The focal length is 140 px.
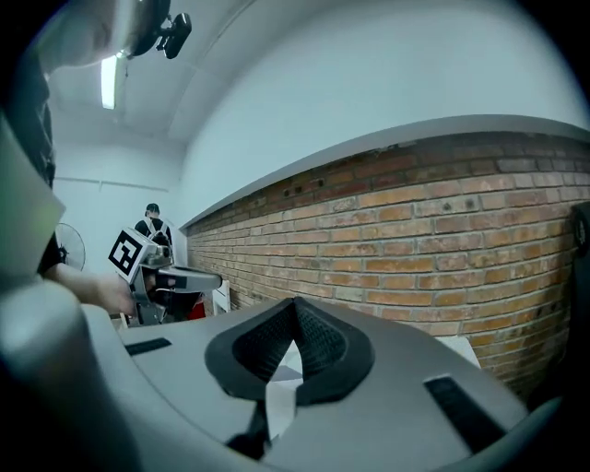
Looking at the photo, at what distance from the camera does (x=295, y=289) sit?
0.653m

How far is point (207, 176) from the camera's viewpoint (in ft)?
3.532

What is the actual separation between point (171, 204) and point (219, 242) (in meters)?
1.854

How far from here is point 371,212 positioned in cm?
45.9

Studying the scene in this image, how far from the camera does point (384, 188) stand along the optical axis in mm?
430

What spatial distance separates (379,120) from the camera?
0.310m

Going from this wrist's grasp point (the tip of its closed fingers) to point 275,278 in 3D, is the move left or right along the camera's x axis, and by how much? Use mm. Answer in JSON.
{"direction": "left", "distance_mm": 108}

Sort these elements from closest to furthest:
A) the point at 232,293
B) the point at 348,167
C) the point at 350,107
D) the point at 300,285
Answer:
the point at 350,107 < the point at 348,167 < the point at 300,285 < the point at 232,293

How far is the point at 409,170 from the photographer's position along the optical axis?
375 millimetres

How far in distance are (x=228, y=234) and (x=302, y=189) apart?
0.762 metres

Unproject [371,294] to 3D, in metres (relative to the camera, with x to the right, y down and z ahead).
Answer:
(0.273, 0.226, 0.448)

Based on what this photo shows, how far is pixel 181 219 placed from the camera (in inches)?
72.01

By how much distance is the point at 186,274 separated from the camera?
172mm

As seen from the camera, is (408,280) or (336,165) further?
(336,165)

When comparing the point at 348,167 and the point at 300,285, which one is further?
the point at 300,285

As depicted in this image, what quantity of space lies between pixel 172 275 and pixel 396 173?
2.103 feet

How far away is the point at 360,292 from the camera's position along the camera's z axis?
0.471m

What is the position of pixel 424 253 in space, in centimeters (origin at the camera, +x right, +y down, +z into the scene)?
(41.0, 6.9, 35.0)

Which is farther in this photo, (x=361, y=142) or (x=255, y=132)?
(x=255, y=132)

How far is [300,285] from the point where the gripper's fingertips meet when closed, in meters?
0.567

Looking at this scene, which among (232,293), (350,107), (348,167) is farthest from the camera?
(232,293)

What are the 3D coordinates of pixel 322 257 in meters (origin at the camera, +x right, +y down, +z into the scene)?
(0.109, 0.106, 0.574)

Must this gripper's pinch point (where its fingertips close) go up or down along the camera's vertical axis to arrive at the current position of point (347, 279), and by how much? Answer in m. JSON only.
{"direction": "down", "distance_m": 0.130}

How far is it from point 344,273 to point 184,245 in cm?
265.5

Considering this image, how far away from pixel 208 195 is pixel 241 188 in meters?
0.535

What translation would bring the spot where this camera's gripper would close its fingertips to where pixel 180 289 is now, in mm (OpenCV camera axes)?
(-165, 31, 57)

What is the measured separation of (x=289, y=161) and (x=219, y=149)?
84.3cm
